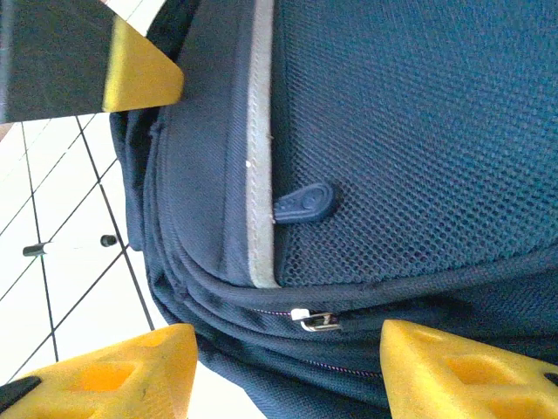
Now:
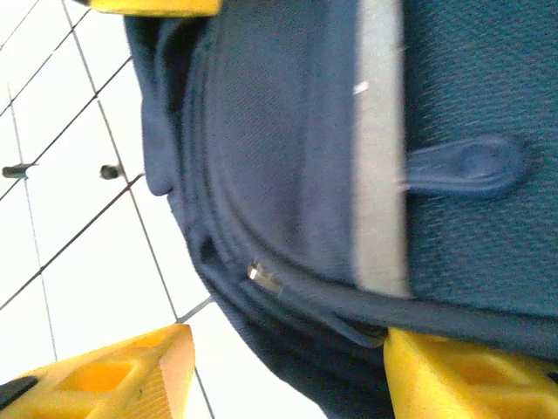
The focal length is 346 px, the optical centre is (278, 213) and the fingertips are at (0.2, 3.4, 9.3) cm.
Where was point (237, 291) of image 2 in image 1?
[182, 309]
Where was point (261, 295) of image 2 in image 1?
[196, 307]
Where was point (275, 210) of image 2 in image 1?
[209, 247]
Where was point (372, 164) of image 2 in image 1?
[256, 209]
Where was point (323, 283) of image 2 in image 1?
[232, 288]
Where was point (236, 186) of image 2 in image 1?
[182, 233]
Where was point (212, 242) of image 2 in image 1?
[164, 275]
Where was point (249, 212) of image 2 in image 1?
[192, 250]
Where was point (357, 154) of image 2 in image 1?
[249, 203]
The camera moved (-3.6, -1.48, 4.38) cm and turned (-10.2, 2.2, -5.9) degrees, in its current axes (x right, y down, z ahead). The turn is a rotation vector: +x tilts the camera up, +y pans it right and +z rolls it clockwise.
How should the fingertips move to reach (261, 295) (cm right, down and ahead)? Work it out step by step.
Match in image 1: (196, 307)
Lens distortion: small
Without the rotation = (196, 307) rotated by (10.2, -2.2, 5.9) degrees = (179, 235)
Parallax in x = 179 − 261 = -82 px
Pixels from centre = 179 − 278 = -99 px
Depth = (focal length × move right − pixels from centre × move ahead) / parallax = (346 × (-3.6) − (-99) × 4.38) / (-82) = (-1245.6 − (-433.62)) / (-82) = -811.98 / (-82) = 9.9 cm
Right of the camera = (x − centre x) × depth / focal length = (261 − 278) × 9.9 / 346 = -0.5 cm
Down from the camera = (y − centre y) × depth / focal length = (295 − 213) × 9.9 / 346 = 2.3 cm
From the fingertips = (right, down, depth) − fingertips = (-0.5, 2.3, 9.9) − (0.2, 3.4, 9.3) = (-0.7, -1.1, 0.6) cm
Between the fingers? maybe
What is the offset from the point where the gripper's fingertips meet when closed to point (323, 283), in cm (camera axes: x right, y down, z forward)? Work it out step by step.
Match in image 1: (232, 288)
Lens distortion: small
Without the rotation = (232, 288) rotated by (10.2, -2.2, 5.9) degrees = (215, 220)
Parallax in x = 215 − 323 = -108 px
Pixels from centre = 215 − 278 = -63 px
Depth = (focal length × move right − pixels from centre × move ahead) / parallax = (346 × (-3.6) − (-63) × 4.38) / (-108) = (-1245.6 − (-275.94)) / (-108) = -969.66 / (-108) = 9.0 cm
Right of the camera = (x − centre x) × depth / focal length = (323 − 278) × 9.0 / 346 = 1.2 cm
Down from the camera = (y − centre y) × depth / focal length = (283 − 213) × 9.0 / 346 = 1.8 cm
From the fingertips = (right, down, depth) − fingertips = (1.2, 1.8, 9.0) − (0.2, 3.4, 9.3) = (1.0, -1.6, -0.3) cm
Between the fingers? maybe
